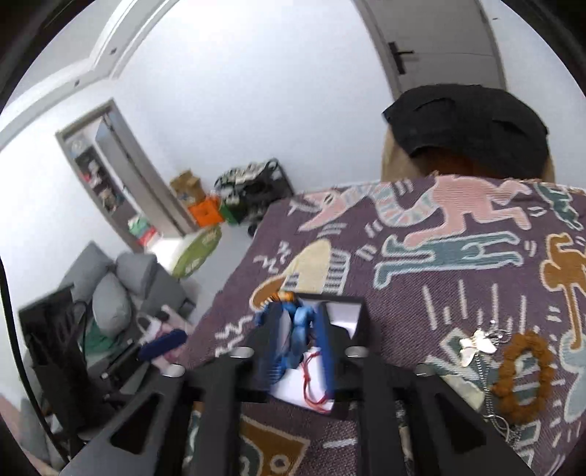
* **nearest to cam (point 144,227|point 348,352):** Point 348,352.
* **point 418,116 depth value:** 42.2cm.
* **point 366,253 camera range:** 32.3cm.
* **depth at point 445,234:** 28.2cm.
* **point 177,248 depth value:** 255.1cm.
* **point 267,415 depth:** 20.4cm.
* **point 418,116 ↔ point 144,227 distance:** 377.7cm.
